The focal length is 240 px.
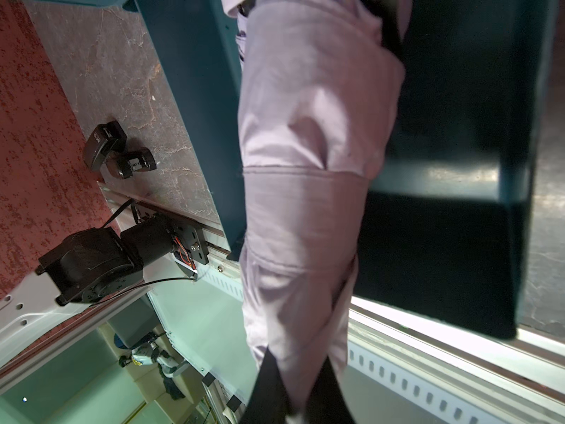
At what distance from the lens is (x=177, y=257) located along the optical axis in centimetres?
43.6

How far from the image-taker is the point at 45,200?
21.17 inches

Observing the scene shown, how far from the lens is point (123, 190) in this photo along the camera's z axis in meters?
0.510

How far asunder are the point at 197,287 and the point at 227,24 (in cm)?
41.2

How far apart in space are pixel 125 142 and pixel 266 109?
428 millimetres

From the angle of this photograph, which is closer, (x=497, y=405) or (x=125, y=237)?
(x=497, y=405)

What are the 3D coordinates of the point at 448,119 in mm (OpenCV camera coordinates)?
(90, -47, 122)

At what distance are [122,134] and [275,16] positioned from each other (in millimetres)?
419

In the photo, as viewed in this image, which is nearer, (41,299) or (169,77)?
(169,77)

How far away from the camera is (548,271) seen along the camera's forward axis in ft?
0.410

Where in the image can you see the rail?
(418, 322)

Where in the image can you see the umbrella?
(309, 147)

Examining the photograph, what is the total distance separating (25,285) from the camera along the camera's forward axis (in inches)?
11.74

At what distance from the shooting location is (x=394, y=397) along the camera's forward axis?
0.246 m

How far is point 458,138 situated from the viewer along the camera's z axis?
123mm

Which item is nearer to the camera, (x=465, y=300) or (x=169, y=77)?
(x=465, y=300)

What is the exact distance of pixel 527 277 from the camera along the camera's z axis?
0.434 feet

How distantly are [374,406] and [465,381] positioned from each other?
0.418 ft

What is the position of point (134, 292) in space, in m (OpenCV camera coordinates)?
(-0.413, 0.211, 0.694)
